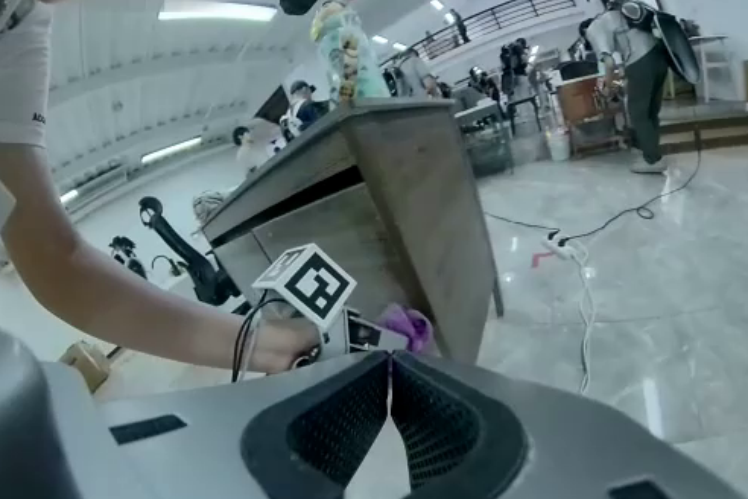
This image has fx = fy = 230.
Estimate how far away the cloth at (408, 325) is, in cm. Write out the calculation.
Physical size: about 7.6 cm
Edges: (388, 308), (429, 343)
Apparent size = sqrt((429 - 388)^2 + (343 - 308)^2) = 54 px
Distance = focal length * physical size / apparent size = 230 * 7.6 / 54 = 32.4 cm
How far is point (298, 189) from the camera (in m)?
0.327
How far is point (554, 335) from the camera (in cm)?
61.6
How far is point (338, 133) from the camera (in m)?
0.249
